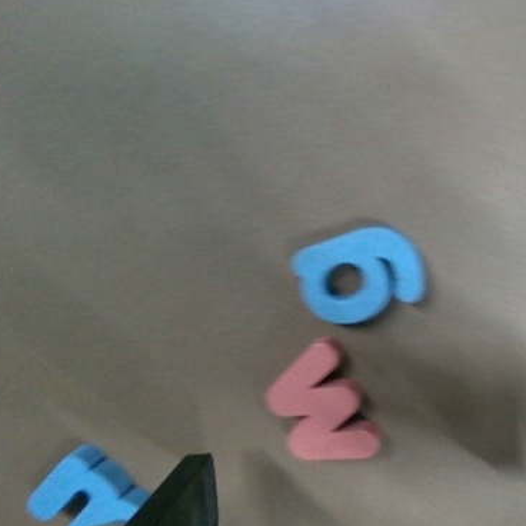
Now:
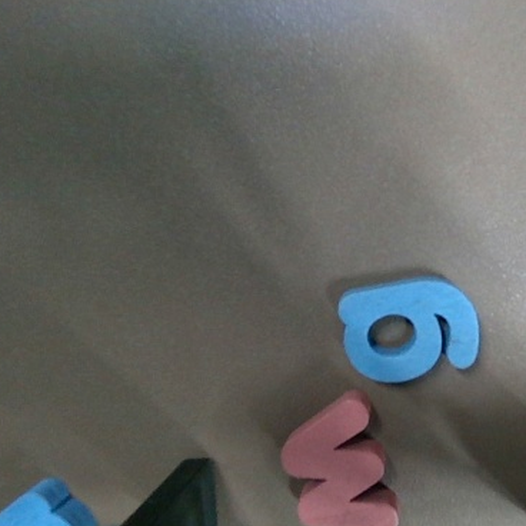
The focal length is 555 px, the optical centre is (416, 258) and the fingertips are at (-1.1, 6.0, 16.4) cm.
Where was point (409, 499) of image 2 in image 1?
[388, 425]
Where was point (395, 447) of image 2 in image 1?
[367, 379]
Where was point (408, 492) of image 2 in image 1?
[385, 419]
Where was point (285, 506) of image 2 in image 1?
[278, 442]
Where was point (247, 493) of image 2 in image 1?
[248, 436]
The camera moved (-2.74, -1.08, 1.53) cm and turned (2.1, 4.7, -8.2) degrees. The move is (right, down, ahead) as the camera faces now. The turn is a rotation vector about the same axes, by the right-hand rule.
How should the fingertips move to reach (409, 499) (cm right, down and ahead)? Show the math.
In image 1: (388, 425)
Lens distortion: small
With the camera's turn undone = (388, 425) rotated by (-2.1, -4.7, 8.2) degrees = (316, 440)
Shift in x = 316 - 409 = -93 px
Pixels from centre = 316 - 416 = -100 px
Depth = (focal length · move right - pixels from centre · move ahead) / shift = (555 · (-2.74) - (-100) · 1.53) / (-93) = (-1520.7 - (-153)) / (-93) = -1367.7 / (-93) = 14.7 cm
Right of the camera = (x - centre x) · depth / focal length = (409 - 416) · 14.7 / 555 = -0.2 cm
Down from the camera = (y - centre y) · depth / focal length = (499 - 258) · 14.7 / 555 = 6.4 cm
From the fingertips = (right, down, depth) - fingertips = (-0.2, 6.4, 14.7) - (-1.1, 6.0, 16.4) = (0.9, 0.4, -1.7) cm
Between the fingers? yes
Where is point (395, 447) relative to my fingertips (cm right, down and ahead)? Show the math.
In image 1: (367, 379)
Lens distortion: small
With the camera's turn undone = (367, 379) rotated by (-2.1, -4.7, 8.2) degrees = (302, 390)
Shift in x = 302 - 395 = -93 px
Pixels from centre = 302 - 416 = -114 px
Depth = (focal length · move right - pixels from centre · move ahead) / shift = (555 · (-2.74) - (-114) · 1.53) / (-93) = (-1520.7 - (-174.42)) / (-93) = -1346.28 / (-93) = 14.5 cm
Right of the camera = (x - centre x) · depth / focal length = (395 - 416) · 14.5 / 555 = -0.5 cm
Down from the camera = (y - centre y) · depth / focal length = (447 - 258) · 14.5 / 555 = 4.9 cm
From the fingertips = (right, down, depth) - fingertips = (-0.5, 4.9, 14.5) - (-1.1, 6.0, 16.4) = (0.6, -1.1, -1.9) cm
Between the fingers? maybe
